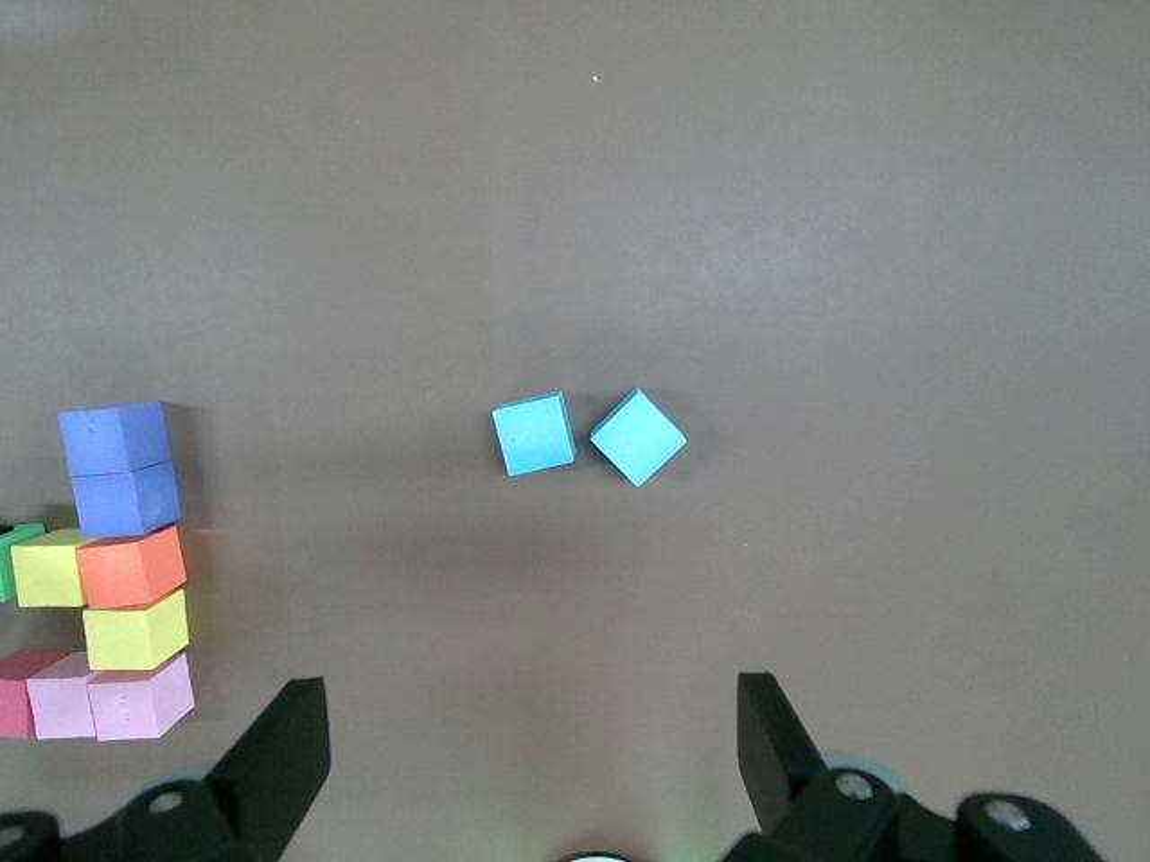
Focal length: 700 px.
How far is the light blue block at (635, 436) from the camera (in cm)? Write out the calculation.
Physical span ≈ 6.5 cm
Edge pixels: (611, 412), (663, 464)
Span in pixels = √((663 - 611)² + (464 - 412)²) = 74 px
Depth = focal length × physical span / span in pixels = 700 × 6.5 / 74 = 61.5 cm
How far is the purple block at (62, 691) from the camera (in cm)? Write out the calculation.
Physical span ≈ 7.3 cm
Edge pixels: (61, 660), (65, 737)
Span in pixels = √((65 - 61)² + (737 - 660)²) = 77 px
Depth = focal length × physical span / span in pixels = 700 × 7.3 / 77 = 66.4 cm
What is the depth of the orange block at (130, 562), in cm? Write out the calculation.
Physical span ≈ 6.3 cm
Edge pixels: (126, 540), (139, 603)
Span in pixels = √((139 - 126)² + (603 - 540)²) = 64 px
Depth = focal length × physical span / span in pixels = 700 × 6.3 / 64 = 68.9 cm
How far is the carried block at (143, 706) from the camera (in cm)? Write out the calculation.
Physical span ≈ 6.6 cm
Edge pixels: (135, 672), (150, 737)
Span in pixels = √((150 - 135)² + (737 - 672)²) = 67 px
Depth = focal length × physical span / span in pixels = 700 × 6.6 / 67 = 69.0 cm
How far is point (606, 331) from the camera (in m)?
0.647
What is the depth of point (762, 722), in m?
0.133
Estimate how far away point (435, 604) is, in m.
0.699
